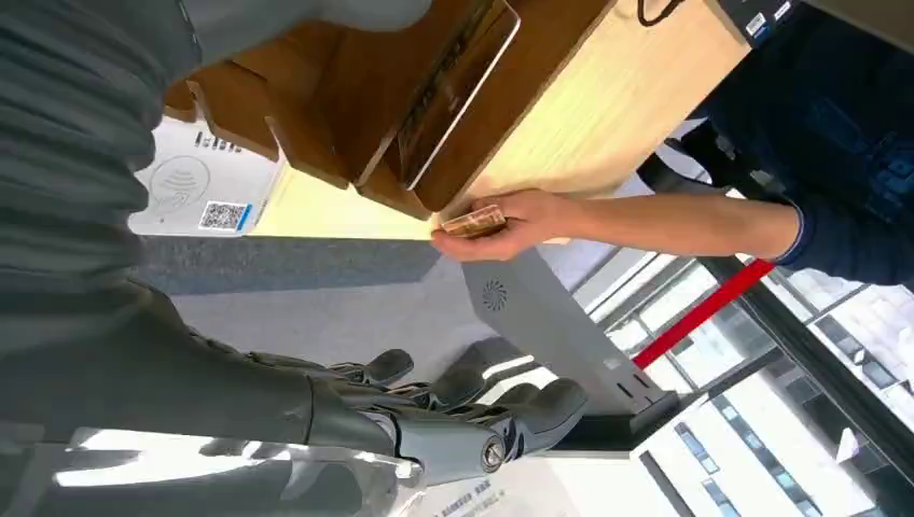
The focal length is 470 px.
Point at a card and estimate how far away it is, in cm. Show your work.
Pixel: (484, 221)
Opposite edges: (448, 234), (504, 215)
Size in the image = √((504 − 448)² + (234 − 215)²) = 59 px
Actual size ≈ 5.5 cm
Depth = focal length × actual size / size in the image = 470 × 5.5 / 59 = 43.8 cm
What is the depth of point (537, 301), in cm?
129.6
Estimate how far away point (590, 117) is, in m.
0.429
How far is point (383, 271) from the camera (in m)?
2.015
